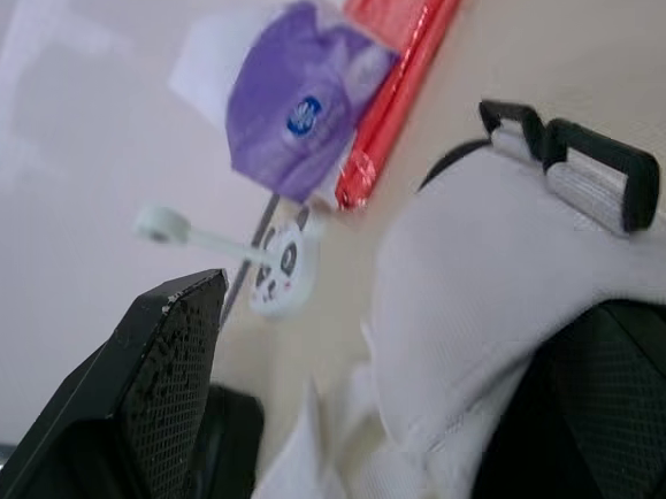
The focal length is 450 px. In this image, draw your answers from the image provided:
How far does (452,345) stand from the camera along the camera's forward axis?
96mm

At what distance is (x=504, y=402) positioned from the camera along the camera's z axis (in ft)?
0.275

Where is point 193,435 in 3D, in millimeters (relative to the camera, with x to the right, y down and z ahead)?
(-25, 33, 81)

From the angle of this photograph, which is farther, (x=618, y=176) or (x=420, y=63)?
(x=420, y=63)

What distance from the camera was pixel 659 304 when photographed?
7.5 centimetres

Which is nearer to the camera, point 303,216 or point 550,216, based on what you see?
point 550,216

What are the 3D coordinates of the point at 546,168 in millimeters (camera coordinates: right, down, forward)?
(48, -18, 100)

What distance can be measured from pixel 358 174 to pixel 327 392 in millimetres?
153

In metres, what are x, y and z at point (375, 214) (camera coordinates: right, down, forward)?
(0.030, -0.025, 0.320)

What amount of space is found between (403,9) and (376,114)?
0.285 ft

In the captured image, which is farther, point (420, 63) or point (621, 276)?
point (420, 63)

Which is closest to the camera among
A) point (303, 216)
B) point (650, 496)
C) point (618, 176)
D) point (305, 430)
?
point (650, 496)

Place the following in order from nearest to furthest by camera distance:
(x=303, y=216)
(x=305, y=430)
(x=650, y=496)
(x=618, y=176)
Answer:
(x=650, y=496), (x=618, y=176), (x=305, y=430), (x=303, y=216)

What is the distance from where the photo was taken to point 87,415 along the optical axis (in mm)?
55

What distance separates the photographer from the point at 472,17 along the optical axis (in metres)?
0.295

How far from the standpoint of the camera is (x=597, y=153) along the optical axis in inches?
3.42

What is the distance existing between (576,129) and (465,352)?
0.171ft

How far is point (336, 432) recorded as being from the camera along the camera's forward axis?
0.818ft

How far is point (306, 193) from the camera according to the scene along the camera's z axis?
0.379 m

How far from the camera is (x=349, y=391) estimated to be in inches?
9.93

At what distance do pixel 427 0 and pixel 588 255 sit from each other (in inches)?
11.60

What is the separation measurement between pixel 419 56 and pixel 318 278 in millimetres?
181
